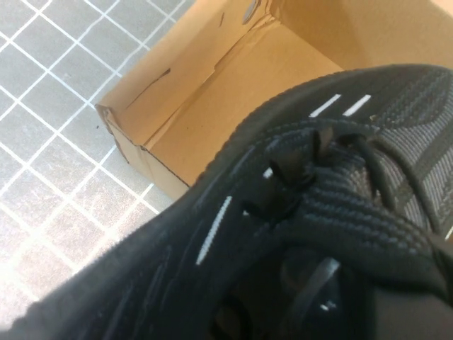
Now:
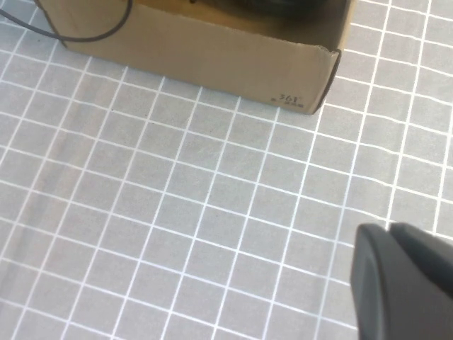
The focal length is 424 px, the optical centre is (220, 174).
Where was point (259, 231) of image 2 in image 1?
out of view
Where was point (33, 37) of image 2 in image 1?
[91, 119]
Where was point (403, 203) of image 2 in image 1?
out of view
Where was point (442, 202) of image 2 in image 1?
out of view
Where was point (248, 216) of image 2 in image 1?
out of view
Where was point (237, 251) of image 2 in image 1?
out of view
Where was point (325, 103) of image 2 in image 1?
out of view
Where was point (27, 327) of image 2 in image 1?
out of view
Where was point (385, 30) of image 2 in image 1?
out of view
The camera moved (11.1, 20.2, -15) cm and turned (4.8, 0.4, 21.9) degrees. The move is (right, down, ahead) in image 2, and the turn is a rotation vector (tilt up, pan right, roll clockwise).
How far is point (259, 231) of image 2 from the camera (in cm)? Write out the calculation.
In image 1: out of view, so can't triangulate
Depth by eye ~ 45.7 cm
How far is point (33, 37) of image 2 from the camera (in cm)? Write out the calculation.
In image 1: (91, 119)
Lens distortion: small
With the camera's turn undone = (91, 119) rotated by (-4.8, -0.4, -21.9) degrees = (84, 206)
Disparity in y = 206 - 37 = 169 px
Pixels from centre = 206 - 174 = 32 px
Depth = (focal length * move down - pixels from centre * move ahead) / disparity = (424 * 20.2 - 32 * (-15)) / 169 = (8564.8 - (-480)) / 169 = 9044.8 / 169 = 53.5 cm
